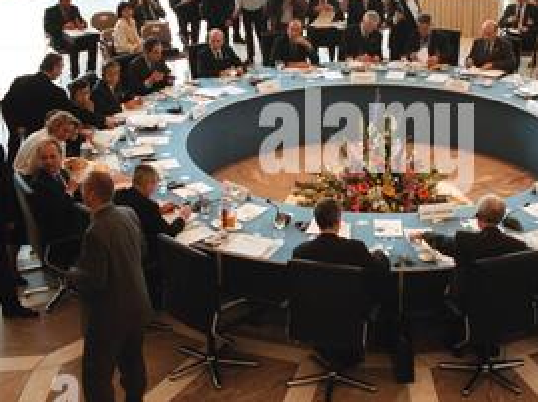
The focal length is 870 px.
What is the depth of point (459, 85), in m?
9.141
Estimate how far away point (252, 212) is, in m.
5.922
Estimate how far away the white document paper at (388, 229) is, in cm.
571.1
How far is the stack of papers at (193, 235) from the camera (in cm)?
558.0
